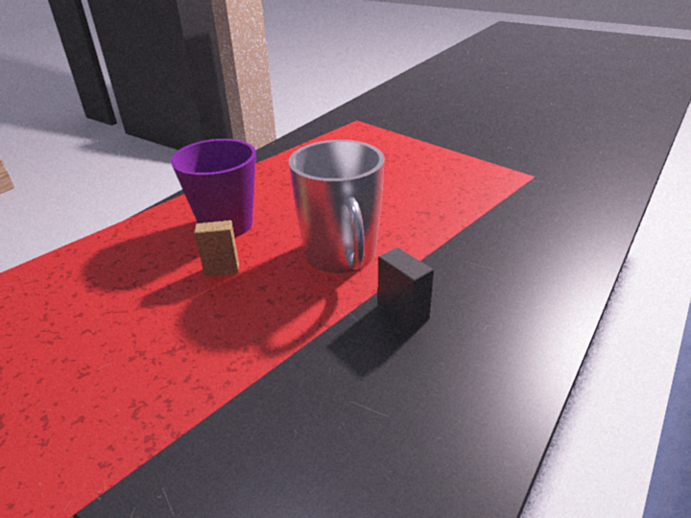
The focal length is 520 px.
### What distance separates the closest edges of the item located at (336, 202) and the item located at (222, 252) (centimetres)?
~6.6 centimeters.

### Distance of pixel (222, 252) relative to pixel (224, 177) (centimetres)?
~8.0 centimeters.

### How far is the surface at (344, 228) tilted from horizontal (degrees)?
~86 deg.

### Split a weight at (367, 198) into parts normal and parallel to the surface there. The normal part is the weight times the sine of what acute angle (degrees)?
~3 deg.

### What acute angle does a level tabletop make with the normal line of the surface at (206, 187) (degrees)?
~10 deg.

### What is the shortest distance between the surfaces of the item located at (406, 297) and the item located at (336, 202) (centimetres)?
~1.6 centimeters.

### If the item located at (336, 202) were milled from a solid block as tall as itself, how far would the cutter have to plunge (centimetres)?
~10.8 centimeters.

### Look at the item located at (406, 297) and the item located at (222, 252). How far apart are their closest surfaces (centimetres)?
~15.3 centimeters.

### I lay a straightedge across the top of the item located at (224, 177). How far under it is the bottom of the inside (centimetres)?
~8.5 centimeters.

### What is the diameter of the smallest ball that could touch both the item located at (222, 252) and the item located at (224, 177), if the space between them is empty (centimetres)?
~4.2 centimeters.

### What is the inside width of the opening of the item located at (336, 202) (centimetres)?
~8.4 centimeters.

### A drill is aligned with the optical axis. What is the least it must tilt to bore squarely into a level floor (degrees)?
~54 deg.

